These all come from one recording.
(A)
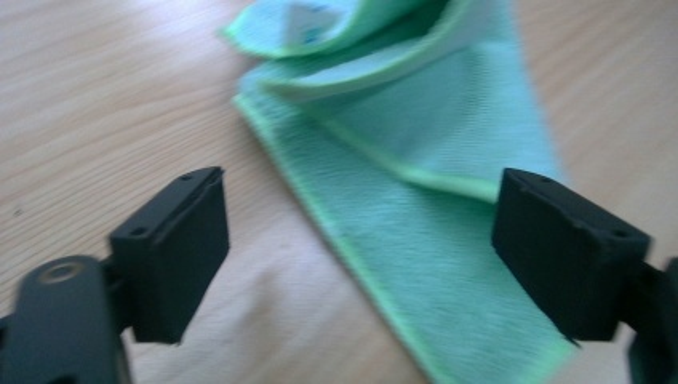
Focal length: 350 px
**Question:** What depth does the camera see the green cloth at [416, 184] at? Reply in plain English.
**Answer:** Somewhere near 5.8 inches.

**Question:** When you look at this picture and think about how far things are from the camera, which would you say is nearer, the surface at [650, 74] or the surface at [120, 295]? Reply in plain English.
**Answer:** Should be the surface at [120, 295].

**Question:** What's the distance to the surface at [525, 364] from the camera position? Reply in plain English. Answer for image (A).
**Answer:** Maybe 4.8 inches.

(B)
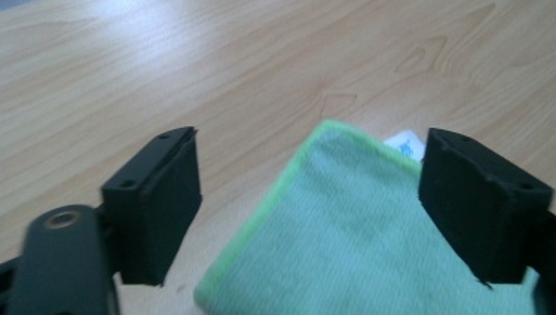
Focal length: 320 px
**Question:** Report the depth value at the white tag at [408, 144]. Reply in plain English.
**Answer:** The depth is 7.4 inches.

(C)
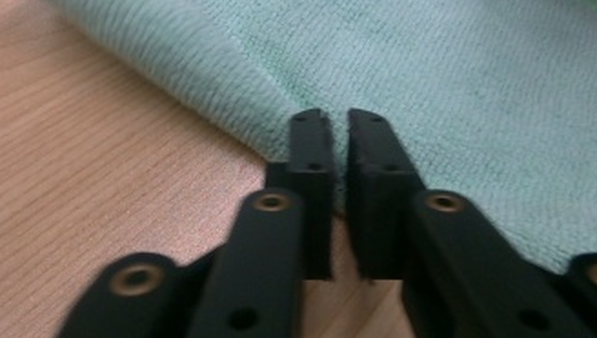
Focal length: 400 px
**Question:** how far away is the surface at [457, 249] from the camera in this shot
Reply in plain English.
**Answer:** The depth is 2.4 inches.

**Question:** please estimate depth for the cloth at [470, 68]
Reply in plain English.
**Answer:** Looks like 4.7 inches.

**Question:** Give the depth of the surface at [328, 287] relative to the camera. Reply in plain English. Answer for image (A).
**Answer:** It's about 5.3 inches away.

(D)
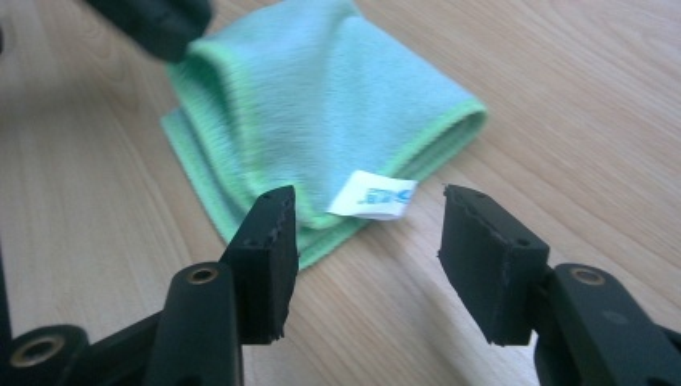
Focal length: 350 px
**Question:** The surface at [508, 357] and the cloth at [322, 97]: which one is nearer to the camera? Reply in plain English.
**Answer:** The surface at [508, 357] is nearer.

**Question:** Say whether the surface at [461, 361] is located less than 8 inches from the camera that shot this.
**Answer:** yep

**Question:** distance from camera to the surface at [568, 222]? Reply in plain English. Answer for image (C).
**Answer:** Approximately 3.8 inches.

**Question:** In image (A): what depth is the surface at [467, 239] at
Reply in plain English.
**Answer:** Close to 5.3 inches.

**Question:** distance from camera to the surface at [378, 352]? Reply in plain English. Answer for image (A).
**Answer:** Approximately 4.9 inches.

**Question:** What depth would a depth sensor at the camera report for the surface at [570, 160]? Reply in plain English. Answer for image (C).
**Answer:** 4.2 inches from the camera.

